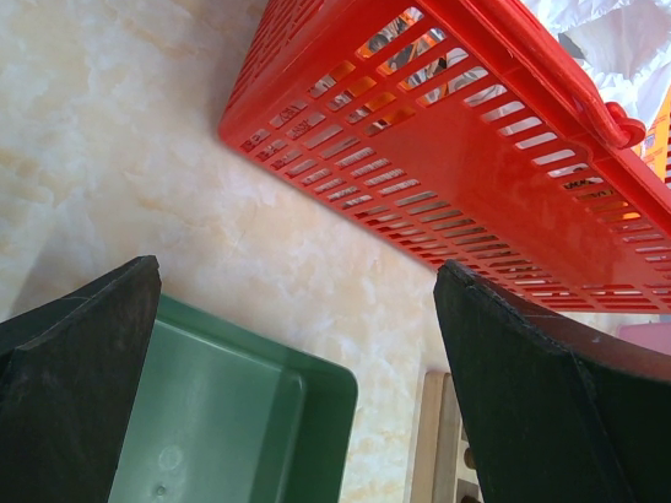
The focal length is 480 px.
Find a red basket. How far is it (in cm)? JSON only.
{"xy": [518, 182], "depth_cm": 30.1}
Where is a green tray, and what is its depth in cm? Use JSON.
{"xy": [242, 418], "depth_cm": 33.1}
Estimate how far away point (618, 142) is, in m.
0.22
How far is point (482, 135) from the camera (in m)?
0.27
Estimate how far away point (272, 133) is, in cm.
33.3
